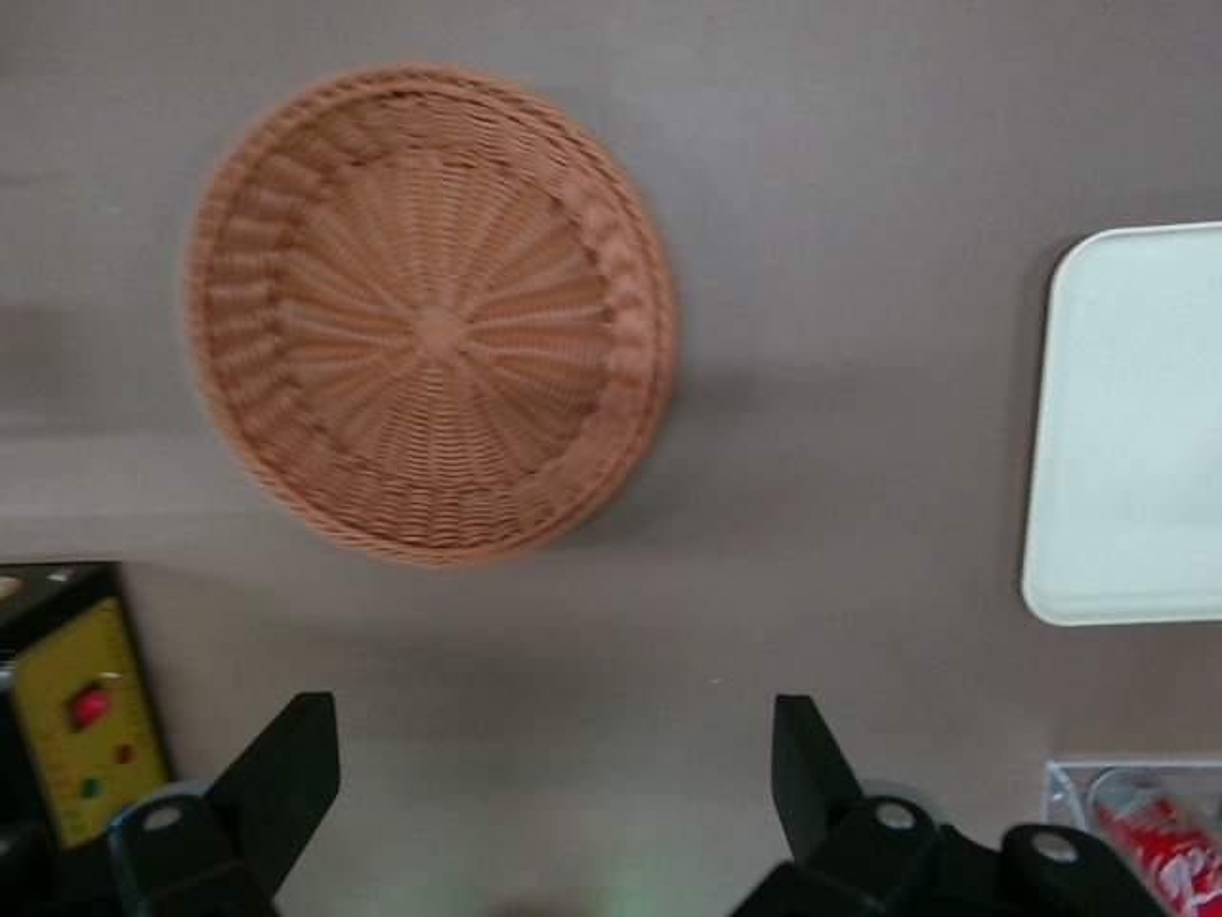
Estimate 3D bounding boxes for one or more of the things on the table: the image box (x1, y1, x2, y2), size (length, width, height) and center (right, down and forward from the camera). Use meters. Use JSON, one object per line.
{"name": "round wicker basket", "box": [185, 63, 674, 565], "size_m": [0.283, 0.282, 0.051], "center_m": [-0.109, -0.081, 0.464]}

